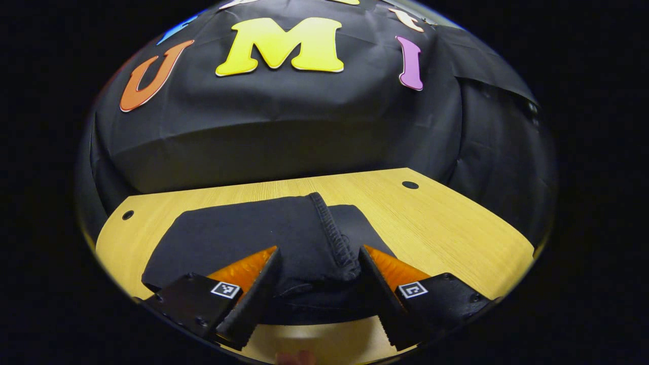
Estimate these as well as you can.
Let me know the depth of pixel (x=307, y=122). 36 centimeters
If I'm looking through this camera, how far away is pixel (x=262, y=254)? 13 centimeters
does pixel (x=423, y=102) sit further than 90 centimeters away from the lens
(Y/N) N
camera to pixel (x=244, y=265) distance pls 10 centimeters
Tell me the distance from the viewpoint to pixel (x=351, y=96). 36 centimeters
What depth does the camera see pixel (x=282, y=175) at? 40 centimeters
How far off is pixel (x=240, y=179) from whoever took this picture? 36 centimeters
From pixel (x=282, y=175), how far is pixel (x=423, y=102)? 60 centimeters
